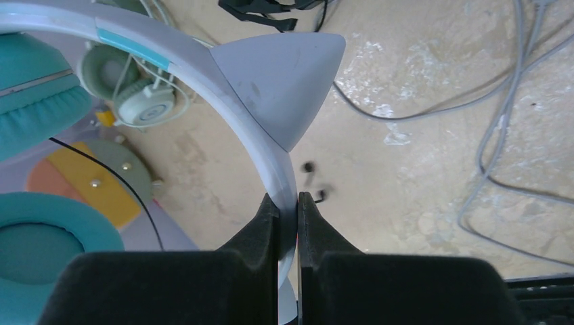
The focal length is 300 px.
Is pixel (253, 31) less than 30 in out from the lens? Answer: yes
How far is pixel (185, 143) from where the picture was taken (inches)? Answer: about 25.1 in
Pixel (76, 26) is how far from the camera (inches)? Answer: about 3.5 in
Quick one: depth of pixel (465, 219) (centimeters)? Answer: about 37.8 cm
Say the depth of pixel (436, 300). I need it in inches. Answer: about 1.2 in
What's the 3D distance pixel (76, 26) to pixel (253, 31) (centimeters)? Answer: about 34.0 cm
